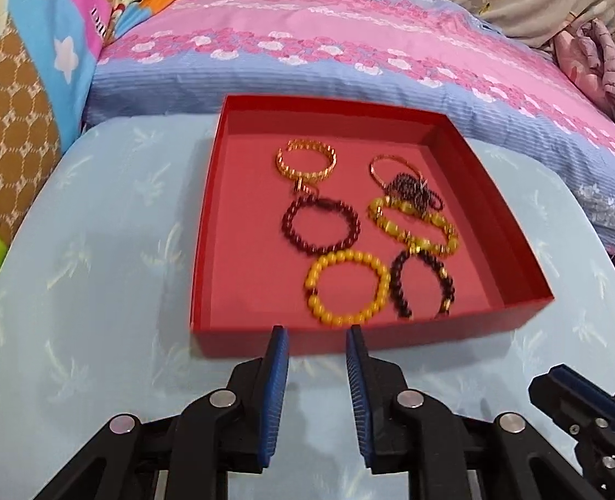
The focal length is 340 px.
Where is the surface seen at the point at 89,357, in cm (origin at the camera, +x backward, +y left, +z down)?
(-18.3, 14.6, 7.2)

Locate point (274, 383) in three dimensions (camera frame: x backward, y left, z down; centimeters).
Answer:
(-8.8, 0.9, 3.7)

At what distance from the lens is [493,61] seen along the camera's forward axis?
1.979 feet

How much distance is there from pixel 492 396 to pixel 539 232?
0.204 meters

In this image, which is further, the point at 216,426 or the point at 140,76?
the point at 140,76

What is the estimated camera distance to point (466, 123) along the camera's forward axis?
41.6cm

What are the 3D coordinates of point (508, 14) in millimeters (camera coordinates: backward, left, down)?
(-815, -704, -831)

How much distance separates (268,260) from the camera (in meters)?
0.248

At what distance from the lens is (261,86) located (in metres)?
0.381

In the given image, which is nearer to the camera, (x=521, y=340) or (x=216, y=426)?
(x=216, y=426)

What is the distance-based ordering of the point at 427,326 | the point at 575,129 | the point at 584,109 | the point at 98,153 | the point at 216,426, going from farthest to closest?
the point at 584,109 → the point at 575,129 → the point at 98,153 → the point at 427,326 → the point at 216,426

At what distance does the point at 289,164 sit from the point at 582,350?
13.18 inches

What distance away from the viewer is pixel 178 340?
0.203m

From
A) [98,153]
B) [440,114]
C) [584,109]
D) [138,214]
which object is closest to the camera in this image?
[138,214]

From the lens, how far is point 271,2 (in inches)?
23.39

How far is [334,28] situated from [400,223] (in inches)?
17.23

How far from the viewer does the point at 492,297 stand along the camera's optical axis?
248 millimetres

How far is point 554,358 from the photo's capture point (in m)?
0.219

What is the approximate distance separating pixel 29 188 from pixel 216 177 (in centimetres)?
20.6

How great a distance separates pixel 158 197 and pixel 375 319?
0.207m

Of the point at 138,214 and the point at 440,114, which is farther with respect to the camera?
the point at 440,114

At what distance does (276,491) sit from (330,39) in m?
0.573

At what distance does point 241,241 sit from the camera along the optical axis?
0.838ft
